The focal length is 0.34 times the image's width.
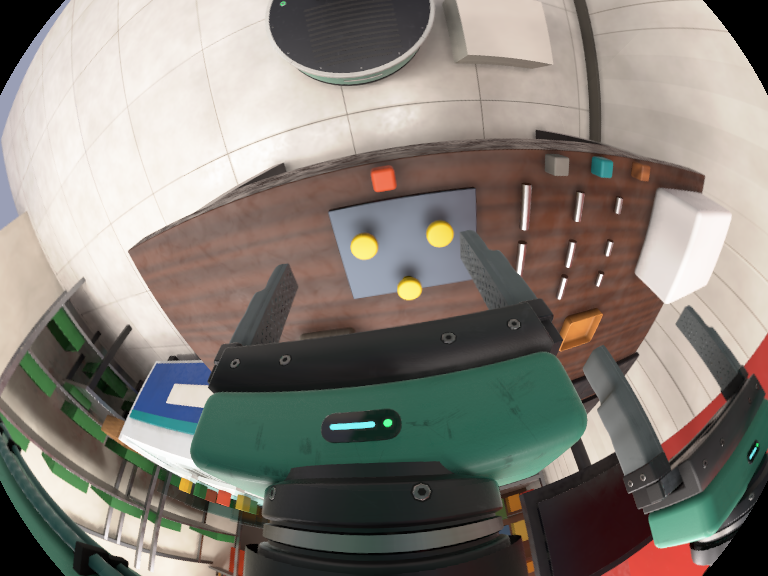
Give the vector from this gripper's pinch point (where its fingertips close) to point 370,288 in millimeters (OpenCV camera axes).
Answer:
(-15, 19, 237)

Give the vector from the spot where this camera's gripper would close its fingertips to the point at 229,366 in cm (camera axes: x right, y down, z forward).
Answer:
(-4.8, 4.5, -8.8)

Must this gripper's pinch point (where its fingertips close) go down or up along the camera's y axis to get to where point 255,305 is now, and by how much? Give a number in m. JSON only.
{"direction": "down", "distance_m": 0.028}

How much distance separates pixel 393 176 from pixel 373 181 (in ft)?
0.08

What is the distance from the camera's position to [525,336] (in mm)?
66

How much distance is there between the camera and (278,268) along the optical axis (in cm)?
15.6

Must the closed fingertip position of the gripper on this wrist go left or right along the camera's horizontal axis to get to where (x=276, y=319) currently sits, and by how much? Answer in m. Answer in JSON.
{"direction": "left", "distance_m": 0.053}

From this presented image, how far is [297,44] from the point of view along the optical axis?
54.8 cm

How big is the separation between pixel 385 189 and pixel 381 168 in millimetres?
26

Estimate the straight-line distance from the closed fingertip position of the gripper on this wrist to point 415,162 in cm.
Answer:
20.1

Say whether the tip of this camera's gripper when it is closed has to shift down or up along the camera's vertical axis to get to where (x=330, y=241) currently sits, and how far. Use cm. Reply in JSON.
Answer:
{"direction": "up", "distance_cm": 4.8}

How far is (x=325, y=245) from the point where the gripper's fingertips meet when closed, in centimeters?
22.0

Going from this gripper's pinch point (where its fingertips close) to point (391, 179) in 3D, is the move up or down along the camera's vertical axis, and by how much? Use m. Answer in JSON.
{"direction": "up", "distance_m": 0.109}

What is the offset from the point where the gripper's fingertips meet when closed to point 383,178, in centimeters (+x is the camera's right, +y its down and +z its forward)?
(0.5, -11.0, 12.2)

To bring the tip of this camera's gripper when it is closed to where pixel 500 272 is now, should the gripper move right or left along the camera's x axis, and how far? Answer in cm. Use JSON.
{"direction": "right", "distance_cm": 6.0}

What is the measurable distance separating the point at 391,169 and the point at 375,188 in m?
0.03

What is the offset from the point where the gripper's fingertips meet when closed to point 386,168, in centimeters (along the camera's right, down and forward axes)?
(0.9, -12.2, 11.8)

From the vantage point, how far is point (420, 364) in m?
0.07

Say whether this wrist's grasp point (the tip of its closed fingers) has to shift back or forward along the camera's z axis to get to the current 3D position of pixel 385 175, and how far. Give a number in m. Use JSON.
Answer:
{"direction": "forward", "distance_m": 0.120}

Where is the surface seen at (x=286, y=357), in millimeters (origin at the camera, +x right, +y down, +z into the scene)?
(-31, 22, 76)
